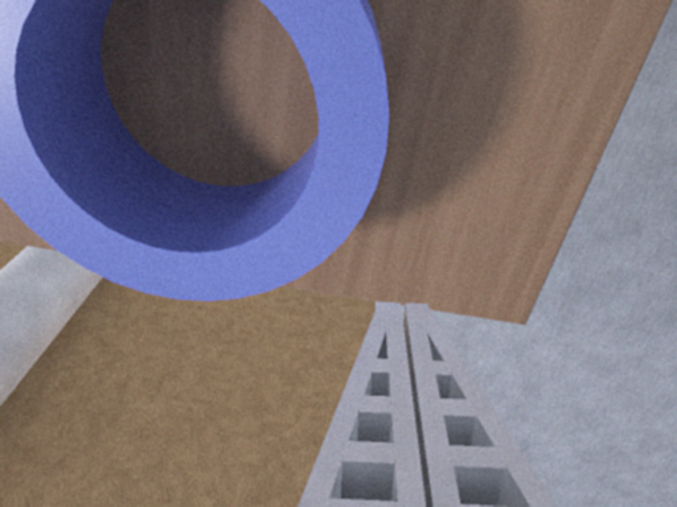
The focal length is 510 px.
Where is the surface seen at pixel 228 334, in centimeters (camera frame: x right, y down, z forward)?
(-14.5, 10.7, 67.3)

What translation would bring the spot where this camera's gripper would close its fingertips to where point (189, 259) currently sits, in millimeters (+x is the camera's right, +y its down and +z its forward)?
(-57, -16, 41)

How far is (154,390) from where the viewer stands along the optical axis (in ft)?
1.890

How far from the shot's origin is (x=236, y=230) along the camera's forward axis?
0.515 ft

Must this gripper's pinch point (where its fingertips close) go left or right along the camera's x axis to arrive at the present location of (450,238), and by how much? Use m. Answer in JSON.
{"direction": "right", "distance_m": 0.030}

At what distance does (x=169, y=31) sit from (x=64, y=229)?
0.231ft

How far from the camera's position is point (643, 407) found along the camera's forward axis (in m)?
1.218

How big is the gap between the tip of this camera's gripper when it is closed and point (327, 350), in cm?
58.0

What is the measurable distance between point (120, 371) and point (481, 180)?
0.532 m

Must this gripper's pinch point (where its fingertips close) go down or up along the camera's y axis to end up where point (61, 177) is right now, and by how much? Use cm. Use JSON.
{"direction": "up", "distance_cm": 3.9}

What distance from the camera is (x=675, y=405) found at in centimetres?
121.1

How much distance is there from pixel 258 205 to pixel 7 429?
49.0 centimetres

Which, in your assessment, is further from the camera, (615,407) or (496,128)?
(615,407)

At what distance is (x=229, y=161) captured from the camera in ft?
0.606

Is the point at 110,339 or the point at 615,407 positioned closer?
the point at 110,339

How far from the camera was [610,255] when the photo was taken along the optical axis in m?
1.010

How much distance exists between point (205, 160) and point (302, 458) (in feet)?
1.397

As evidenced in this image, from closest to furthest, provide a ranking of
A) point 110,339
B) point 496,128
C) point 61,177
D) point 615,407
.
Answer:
1. point 61,177
2. point 496,128
3. point 110,339
4. point 615,407

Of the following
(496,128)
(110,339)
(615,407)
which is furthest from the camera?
(615,407)

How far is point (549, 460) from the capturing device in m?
1.330

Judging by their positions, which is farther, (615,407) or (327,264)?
(615,407)

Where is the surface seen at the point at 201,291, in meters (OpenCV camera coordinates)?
(-0.042, 0.011, 0.156)

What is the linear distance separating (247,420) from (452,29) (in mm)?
494

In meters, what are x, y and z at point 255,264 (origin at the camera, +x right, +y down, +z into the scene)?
(-0.024, 0.003, 0.150)

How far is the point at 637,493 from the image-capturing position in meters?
1.383

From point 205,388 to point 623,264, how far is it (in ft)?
2.785

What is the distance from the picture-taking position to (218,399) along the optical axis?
0.580m
